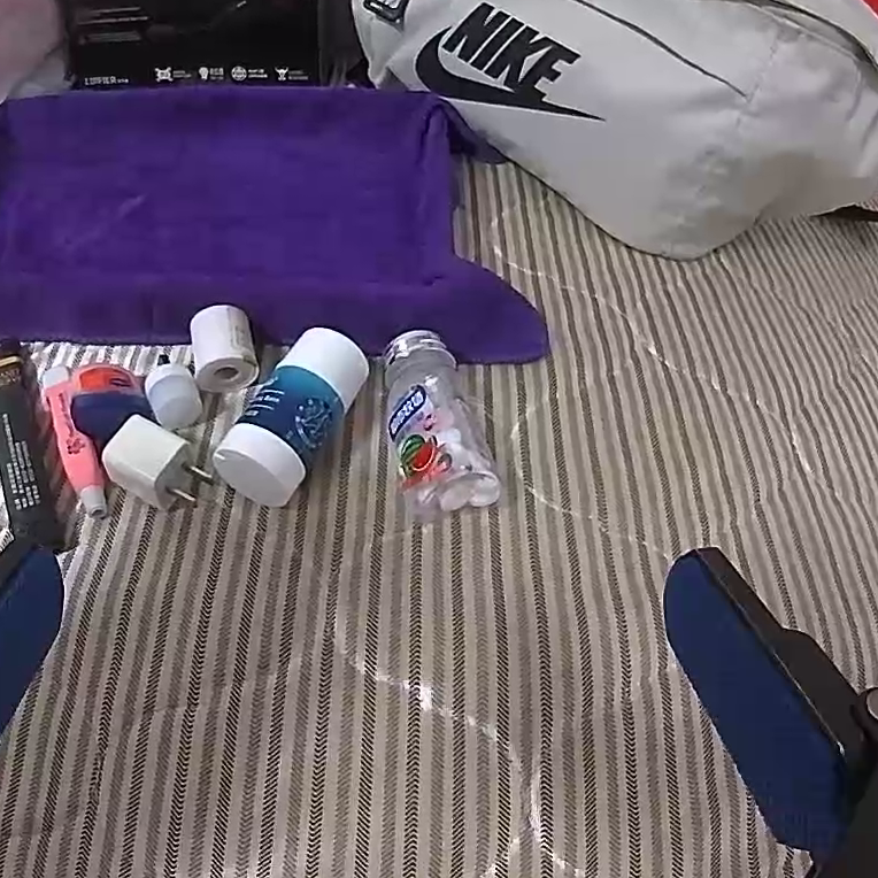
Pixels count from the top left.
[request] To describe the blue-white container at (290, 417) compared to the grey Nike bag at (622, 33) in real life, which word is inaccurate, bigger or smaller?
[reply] bigger
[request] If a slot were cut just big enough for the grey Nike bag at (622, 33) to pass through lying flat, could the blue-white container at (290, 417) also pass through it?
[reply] yes
